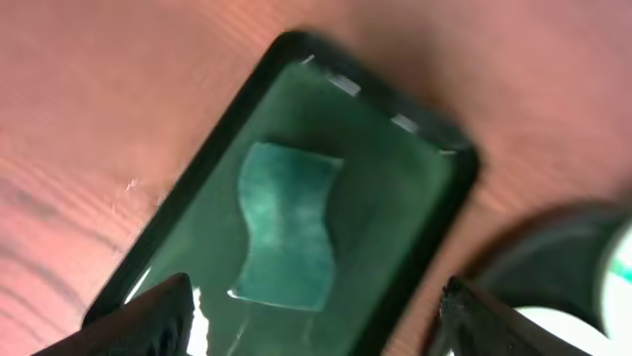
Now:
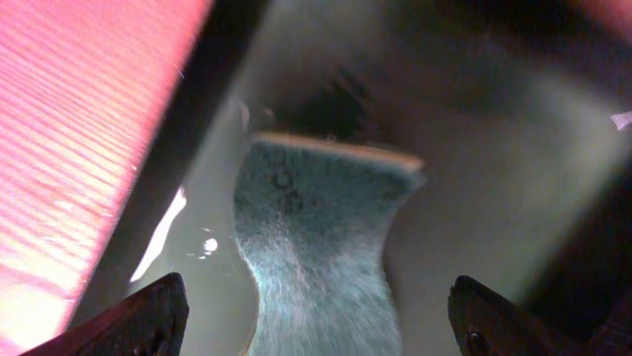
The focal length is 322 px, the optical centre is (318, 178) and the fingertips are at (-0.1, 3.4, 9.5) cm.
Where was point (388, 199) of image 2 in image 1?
[324, 175]
